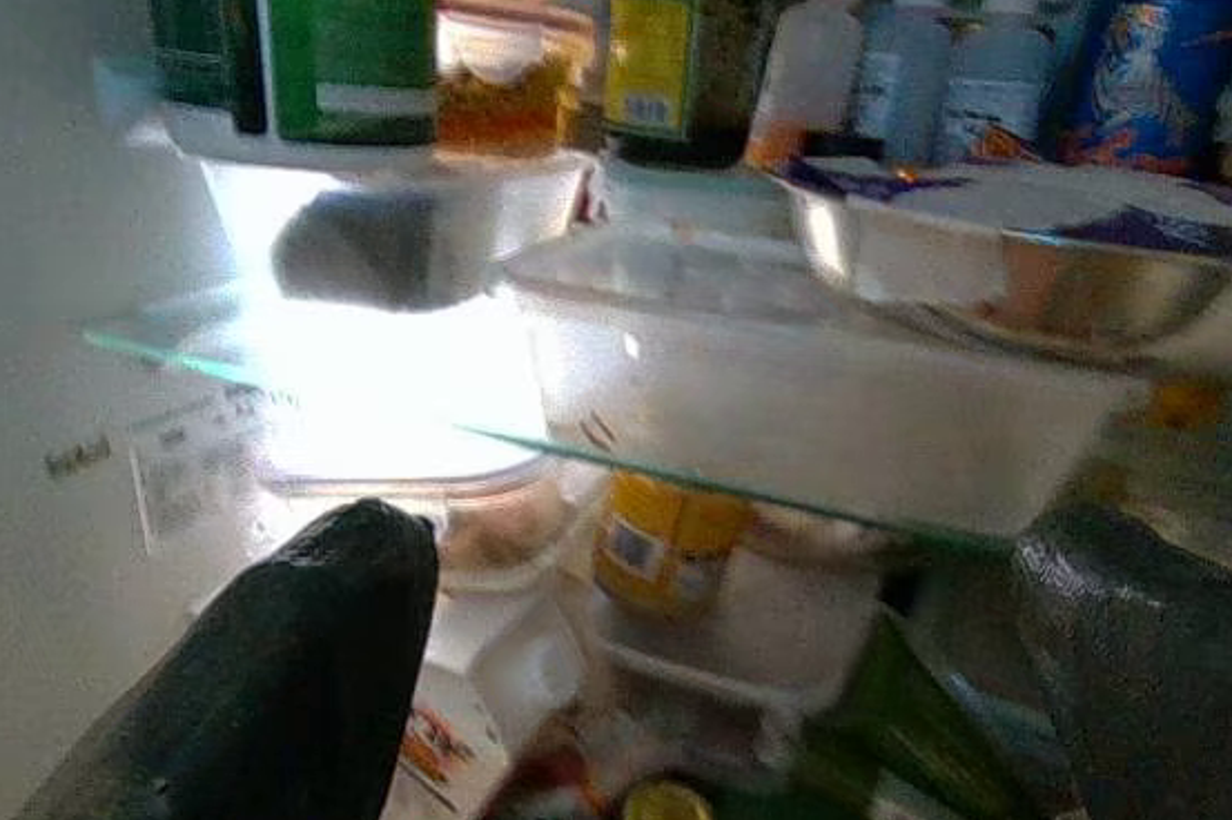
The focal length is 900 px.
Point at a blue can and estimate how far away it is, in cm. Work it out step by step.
Pixel: (1166, 36)
Edge pixels: (1085, 48), (1225, 83)
Apparent size = √((1225 − 1085)² + (83 − 48)²) = 144 px
Real size ≈ 5.8 cm
Distance from the camera = focal length × real size ÷ apparent size = 900 × 5.8 ÷ 144 = 36.2 cm
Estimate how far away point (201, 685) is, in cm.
6.2
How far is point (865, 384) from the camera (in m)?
0.214
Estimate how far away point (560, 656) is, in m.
0.364
